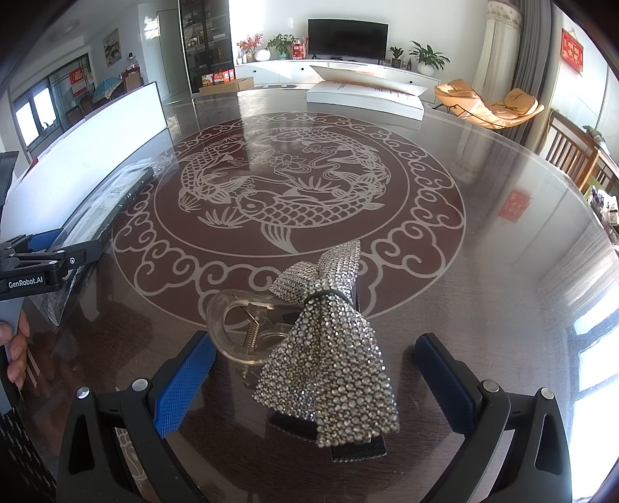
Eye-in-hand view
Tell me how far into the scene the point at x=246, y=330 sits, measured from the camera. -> 0.120 m
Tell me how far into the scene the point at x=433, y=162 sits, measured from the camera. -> 0.230 m
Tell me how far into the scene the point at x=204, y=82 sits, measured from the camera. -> 2.131 m
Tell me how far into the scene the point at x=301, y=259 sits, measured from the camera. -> 0.148 m
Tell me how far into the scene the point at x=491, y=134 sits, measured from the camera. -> 0.349 m
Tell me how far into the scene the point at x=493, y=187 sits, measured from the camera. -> 0.210 m
